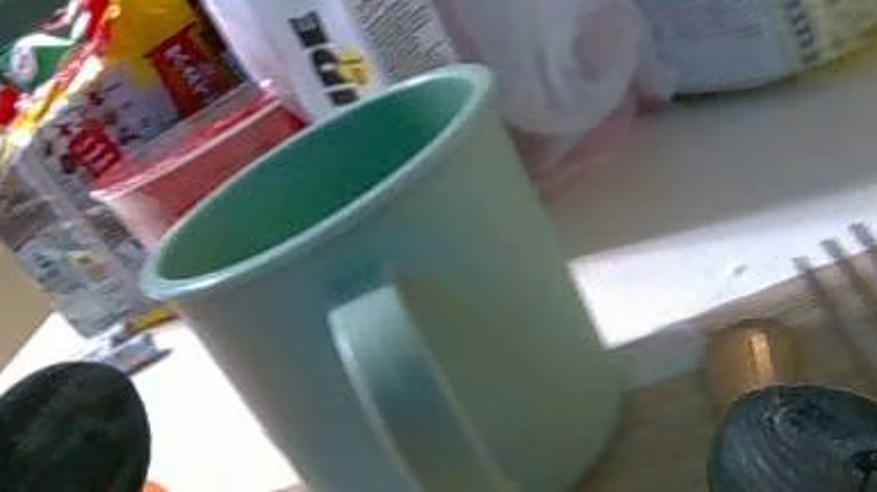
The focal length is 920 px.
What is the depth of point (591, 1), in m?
0.297
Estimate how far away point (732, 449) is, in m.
0.097
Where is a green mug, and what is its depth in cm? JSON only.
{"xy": [397, 331], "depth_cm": 14.5}
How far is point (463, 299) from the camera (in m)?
0.165
